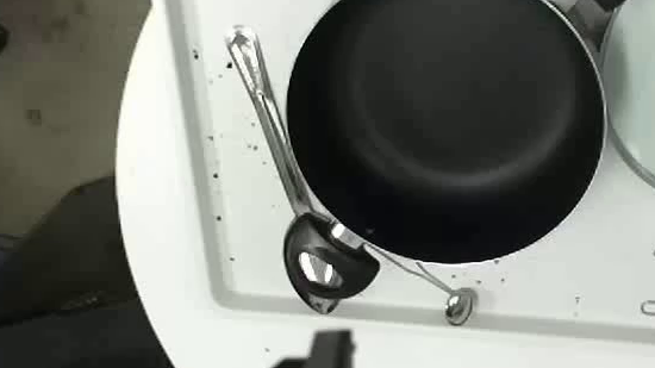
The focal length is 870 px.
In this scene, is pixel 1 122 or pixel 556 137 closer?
pixel 556 137

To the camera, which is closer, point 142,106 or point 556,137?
point 556,137

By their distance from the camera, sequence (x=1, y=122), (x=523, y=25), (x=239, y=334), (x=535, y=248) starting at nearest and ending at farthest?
(x=523, y=25)
(x=535, y=248)
(x=239, y=334)
(x=1, y=122)

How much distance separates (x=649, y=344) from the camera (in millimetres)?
844

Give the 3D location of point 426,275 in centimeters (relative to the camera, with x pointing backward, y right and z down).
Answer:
(-87.7, 10.1, 9.3)

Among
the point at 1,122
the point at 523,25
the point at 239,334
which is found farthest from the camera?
the point at 1,122

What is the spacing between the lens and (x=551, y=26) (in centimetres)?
72.4

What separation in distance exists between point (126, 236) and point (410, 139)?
0.333 m

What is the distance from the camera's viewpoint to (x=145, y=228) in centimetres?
93.6

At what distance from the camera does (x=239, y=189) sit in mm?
883

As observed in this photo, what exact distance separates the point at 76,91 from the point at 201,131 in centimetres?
97.8

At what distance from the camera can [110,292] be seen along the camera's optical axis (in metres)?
1.392

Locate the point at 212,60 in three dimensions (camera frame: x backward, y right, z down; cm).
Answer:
(-81.5, -10.1, -11.0)

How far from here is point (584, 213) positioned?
2.604 ft

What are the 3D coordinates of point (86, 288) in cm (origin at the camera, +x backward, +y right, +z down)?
(-143.3, -38.0, 17.0)

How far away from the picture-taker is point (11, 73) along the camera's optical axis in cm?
177.4

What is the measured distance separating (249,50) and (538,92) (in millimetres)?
257

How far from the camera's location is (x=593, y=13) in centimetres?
70.9

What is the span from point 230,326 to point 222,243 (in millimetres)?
110

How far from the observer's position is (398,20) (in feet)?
2.467

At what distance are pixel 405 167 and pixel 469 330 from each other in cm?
19.9

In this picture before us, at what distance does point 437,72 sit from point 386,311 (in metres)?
0.273

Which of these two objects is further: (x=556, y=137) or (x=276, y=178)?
(x=276, y=178)
